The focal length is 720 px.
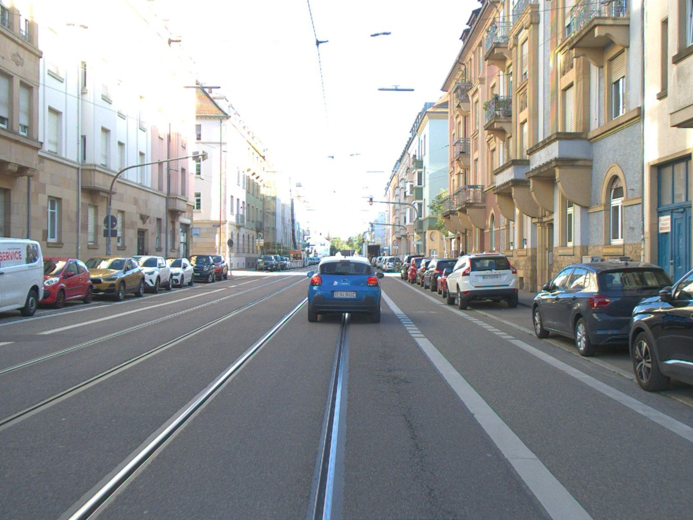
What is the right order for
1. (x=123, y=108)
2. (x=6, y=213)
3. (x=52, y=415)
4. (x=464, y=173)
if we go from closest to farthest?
(x=52, y=415), (x=6, y=213), (x=123, y=108), (x=464, y=173)

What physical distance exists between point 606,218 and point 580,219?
163 centimetres

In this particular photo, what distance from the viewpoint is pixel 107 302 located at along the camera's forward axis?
25.9m

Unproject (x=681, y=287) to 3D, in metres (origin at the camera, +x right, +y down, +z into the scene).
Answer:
(3.80, 0.30, 8.07)

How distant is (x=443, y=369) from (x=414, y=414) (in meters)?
2.90

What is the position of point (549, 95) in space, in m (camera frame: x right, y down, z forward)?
(7.86, -6.05, 27.62)

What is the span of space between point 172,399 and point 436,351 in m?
5.16

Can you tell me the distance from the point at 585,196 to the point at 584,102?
283 centimetres

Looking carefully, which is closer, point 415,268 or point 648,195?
point 648,195

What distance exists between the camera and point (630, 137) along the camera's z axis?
19.5 m

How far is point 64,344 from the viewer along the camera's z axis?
12.9 meters

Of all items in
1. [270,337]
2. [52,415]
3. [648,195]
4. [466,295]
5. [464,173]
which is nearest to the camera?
[52,415]

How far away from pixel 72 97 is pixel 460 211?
22.9m

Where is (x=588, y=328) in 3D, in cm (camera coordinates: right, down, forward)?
(389, 106, 1150)

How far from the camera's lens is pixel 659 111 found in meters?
17.5

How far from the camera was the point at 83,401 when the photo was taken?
778 cm

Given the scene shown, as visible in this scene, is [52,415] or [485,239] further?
[485,239]

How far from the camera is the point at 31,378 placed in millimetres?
9298

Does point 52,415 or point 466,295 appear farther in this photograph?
point 466,295

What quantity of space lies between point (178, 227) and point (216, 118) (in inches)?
879

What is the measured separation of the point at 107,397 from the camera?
792cm

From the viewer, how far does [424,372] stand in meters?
9.53

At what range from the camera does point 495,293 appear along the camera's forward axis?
71.3ft
